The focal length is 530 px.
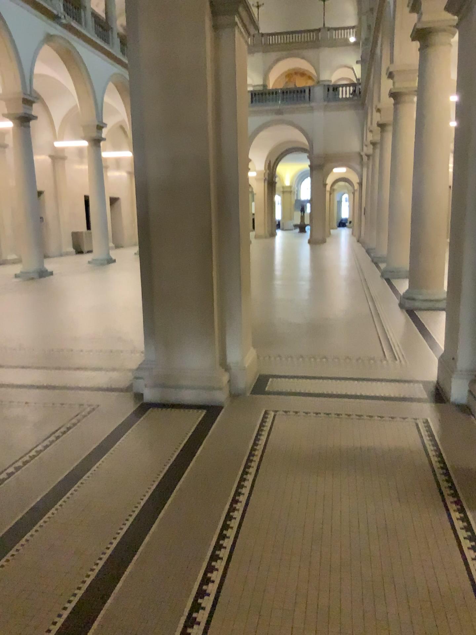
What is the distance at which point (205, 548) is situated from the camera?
8.06ft

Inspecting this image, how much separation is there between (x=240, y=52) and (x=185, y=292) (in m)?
2.05

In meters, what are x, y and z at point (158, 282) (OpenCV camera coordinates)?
(-0.64, -0.23, 4.34)

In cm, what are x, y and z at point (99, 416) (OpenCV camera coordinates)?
(-107, 82, 410)

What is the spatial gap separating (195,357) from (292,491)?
5.61ft

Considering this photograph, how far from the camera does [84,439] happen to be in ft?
12.1

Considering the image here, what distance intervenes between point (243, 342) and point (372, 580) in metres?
2.65

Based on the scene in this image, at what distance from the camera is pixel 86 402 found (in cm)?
440

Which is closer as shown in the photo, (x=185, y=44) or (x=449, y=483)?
(x=449, y=483)

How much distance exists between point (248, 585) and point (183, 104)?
3360 mm

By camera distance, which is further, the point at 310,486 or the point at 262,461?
the point at 262,461

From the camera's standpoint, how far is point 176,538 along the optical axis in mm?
2541

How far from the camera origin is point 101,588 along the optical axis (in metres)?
2.19

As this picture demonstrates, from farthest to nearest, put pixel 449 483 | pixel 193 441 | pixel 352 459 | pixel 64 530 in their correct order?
pixel 193 441, pixel 352 459, pixel 449 483, pixel 64 530

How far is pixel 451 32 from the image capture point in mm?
4453

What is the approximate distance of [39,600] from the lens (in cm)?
212

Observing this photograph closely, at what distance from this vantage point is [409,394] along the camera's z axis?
14.4 feet

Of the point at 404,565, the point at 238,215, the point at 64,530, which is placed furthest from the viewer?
the point at 238,215

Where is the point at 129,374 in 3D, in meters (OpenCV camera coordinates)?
(-1.00, 0.59, 4.89)

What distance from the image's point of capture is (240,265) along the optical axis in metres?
4.61

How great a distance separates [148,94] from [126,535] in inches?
124

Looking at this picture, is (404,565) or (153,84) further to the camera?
(153,84)

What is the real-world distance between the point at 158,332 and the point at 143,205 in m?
1.04
